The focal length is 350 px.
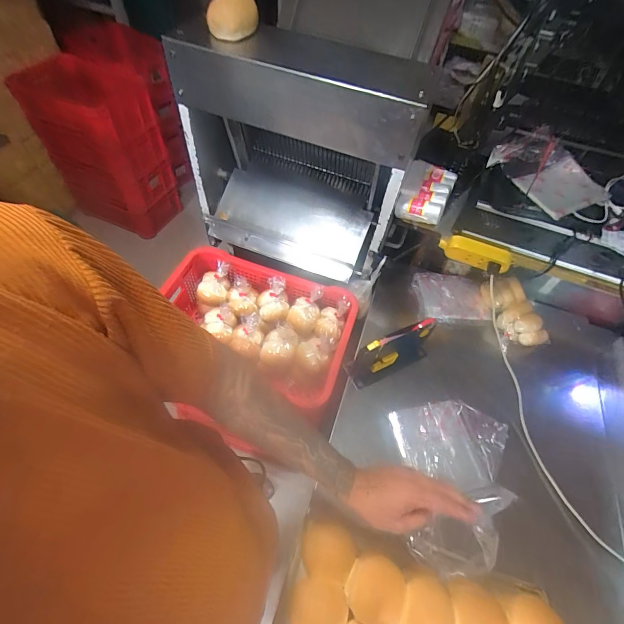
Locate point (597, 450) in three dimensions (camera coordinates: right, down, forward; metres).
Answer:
(0.674, 0.328, 0.820)

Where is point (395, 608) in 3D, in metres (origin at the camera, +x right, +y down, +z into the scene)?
(0.118, 0.421, 0.494)

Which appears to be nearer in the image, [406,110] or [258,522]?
[258,522]

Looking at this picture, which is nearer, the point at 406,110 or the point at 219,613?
the point at 219,613

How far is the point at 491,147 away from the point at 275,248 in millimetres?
596

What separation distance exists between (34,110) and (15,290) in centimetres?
199.5

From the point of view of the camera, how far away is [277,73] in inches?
26.91

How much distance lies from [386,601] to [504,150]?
2.834 ft

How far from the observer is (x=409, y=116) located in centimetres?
63.6

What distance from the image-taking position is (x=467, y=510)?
0.444 m

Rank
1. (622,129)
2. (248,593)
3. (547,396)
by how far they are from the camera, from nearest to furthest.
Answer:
(248,593), (622,129), (547,396)

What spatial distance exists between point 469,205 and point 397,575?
758 mm

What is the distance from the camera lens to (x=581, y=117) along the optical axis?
2.418 ft

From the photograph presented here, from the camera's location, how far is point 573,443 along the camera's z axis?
847 mm

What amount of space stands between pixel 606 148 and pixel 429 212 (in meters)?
0.393

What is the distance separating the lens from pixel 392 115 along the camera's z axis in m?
0.646

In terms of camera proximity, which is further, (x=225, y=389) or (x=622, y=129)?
(x=622, y=129)

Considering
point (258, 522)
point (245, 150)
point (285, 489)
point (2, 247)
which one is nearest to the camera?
point (2, 247)

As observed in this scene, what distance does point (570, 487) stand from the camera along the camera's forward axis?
80.6cm

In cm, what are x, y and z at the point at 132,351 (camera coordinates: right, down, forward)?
(-14.6, 3.2, 28.2)

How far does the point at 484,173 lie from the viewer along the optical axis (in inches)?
33.01

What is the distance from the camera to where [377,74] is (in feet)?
2.463

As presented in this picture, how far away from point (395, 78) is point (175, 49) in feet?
1.531
